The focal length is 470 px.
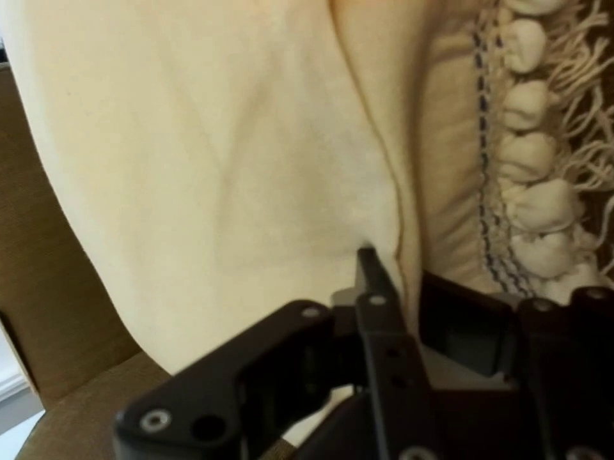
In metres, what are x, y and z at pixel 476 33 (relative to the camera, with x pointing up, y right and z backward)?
(0.059, 0.051, -0.142)

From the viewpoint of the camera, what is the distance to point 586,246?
157mm

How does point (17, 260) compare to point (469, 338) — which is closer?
point (469, 338)

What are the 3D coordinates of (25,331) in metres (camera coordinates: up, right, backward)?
(-0.174, -0.482, -0.795)

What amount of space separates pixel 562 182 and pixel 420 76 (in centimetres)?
5.7

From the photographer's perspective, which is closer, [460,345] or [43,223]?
[460,345]

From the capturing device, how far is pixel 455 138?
151mm

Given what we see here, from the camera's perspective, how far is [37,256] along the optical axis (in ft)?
2.550

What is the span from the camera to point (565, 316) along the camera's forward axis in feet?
0.393

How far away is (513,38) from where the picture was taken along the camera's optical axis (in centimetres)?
13.9

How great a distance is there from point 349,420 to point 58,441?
2.482 ft

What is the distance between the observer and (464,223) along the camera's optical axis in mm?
156

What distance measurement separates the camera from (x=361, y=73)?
14.8 cm

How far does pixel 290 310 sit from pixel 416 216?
0.057m

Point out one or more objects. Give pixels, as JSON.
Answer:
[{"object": "pillow", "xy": [192, 128]}]

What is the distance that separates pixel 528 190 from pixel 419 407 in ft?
0.324

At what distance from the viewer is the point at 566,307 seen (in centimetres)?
12.4

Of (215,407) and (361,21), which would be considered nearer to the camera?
(215,407)
